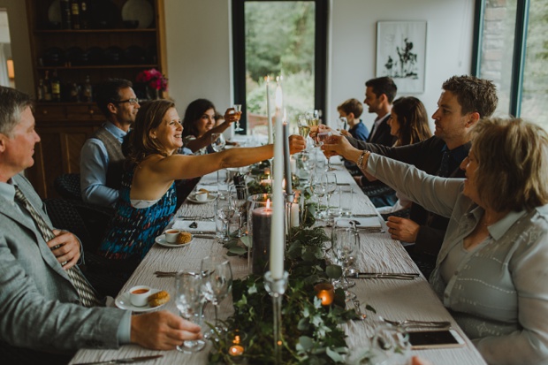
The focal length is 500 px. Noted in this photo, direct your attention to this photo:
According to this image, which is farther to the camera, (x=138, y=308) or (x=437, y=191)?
(x=437, y=191)

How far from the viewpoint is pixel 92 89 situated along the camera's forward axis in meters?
5.73

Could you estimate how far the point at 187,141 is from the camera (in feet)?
13.9

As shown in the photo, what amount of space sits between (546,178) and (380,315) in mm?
565

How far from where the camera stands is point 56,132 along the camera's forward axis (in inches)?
216

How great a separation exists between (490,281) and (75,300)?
3.89 ft

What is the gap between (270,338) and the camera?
3.48 feet

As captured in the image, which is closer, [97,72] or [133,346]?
[133,346]

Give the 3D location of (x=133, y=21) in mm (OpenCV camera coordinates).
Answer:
(-1565, -1786, 5543)

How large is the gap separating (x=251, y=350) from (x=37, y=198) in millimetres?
1123

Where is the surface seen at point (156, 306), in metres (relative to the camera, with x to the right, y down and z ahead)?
(-0.31, 0.33, 1.32)

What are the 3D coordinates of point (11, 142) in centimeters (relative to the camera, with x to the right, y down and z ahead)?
(-75, -11, 142)

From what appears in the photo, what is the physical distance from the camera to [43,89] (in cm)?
551

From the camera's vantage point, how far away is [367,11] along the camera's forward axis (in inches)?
233

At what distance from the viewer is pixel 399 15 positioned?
19.4 ft

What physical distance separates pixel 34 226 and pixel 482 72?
17.9 feet

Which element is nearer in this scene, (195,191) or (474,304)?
(474,304)

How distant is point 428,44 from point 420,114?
2928 mm

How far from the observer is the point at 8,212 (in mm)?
1320

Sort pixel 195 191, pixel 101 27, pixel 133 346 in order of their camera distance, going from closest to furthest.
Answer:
1. pixel 133 346
2. pixel 195 191
3. pixel 101 27

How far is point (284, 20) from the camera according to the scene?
6.21 meters

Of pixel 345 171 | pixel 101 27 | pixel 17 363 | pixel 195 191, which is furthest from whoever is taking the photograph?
pixel 101 27

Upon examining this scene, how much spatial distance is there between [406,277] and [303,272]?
368mm
